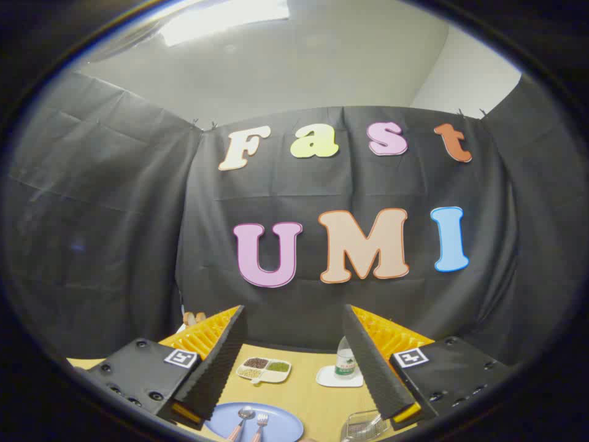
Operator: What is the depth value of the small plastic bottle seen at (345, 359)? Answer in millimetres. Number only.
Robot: 405
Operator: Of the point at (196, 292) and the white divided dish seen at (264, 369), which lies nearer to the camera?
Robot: white divided dish seen at (264, 369)
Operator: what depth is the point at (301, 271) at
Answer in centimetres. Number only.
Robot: 77.8
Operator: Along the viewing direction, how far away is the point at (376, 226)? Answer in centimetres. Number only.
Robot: 74.5
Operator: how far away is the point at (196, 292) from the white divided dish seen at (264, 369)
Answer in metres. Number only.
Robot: 0.575
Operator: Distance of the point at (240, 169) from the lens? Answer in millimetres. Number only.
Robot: 1010
